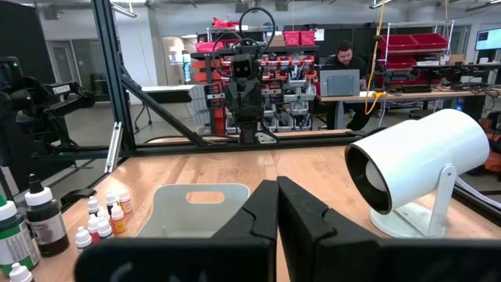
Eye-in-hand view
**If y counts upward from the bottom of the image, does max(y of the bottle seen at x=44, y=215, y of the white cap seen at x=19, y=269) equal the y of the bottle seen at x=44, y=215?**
Yes

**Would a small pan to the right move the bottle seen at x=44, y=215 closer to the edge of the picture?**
Yes

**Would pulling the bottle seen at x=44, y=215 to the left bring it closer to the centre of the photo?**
No

